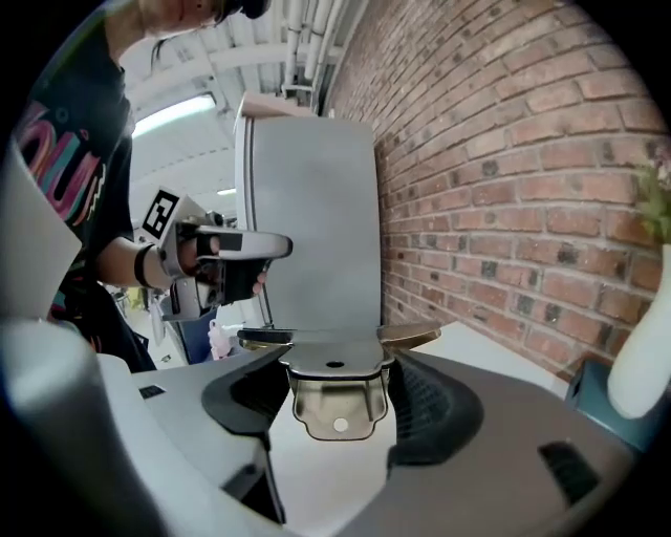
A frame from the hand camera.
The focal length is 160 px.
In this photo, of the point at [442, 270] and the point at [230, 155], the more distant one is the point at [230, 155].
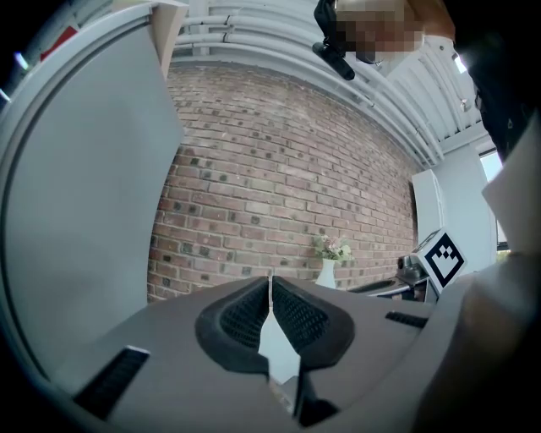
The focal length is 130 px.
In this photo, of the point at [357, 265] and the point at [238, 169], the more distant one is the point at [357, 265].
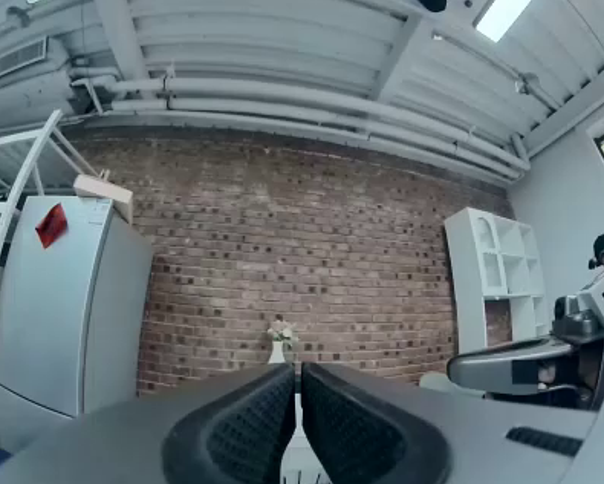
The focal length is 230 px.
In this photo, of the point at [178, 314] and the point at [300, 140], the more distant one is the point at [300, 140].
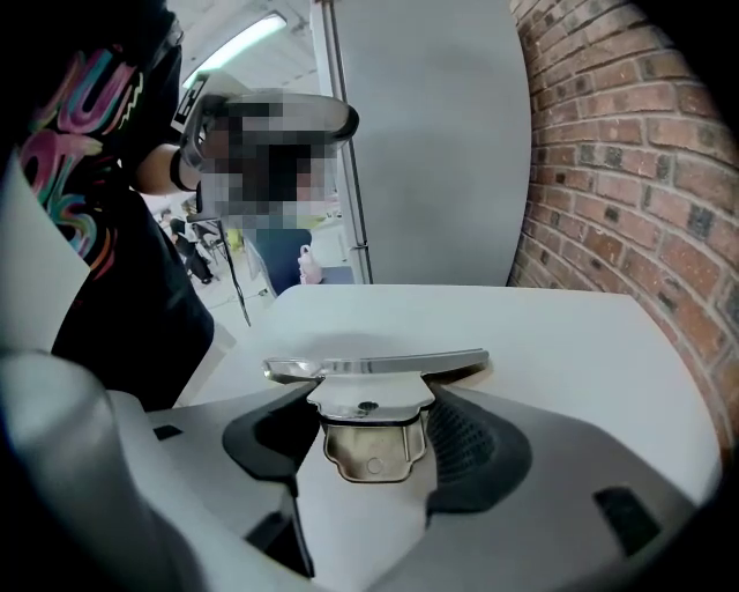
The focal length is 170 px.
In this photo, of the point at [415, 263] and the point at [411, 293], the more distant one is the point at [415, 263].
